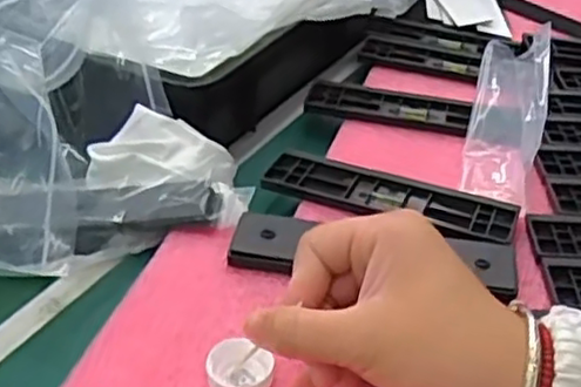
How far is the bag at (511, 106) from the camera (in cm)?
55.9
